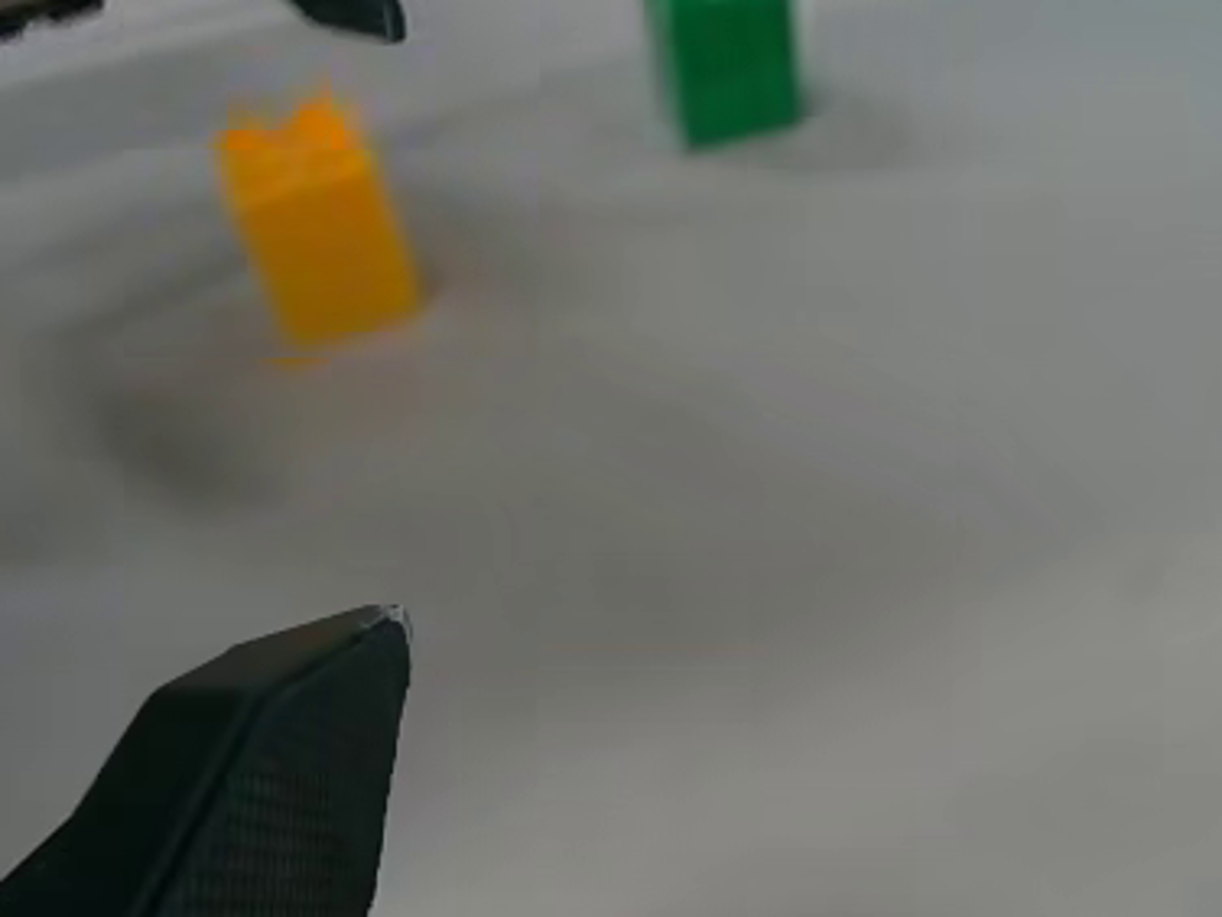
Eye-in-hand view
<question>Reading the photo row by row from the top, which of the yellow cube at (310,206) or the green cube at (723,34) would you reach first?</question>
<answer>the green cube</answer>
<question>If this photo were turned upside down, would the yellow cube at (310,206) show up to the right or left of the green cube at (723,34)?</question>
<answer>right</answer>
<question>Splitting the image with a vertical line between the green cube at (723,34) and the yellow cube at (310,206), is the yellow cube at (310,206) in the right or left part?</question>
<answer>left</answer>
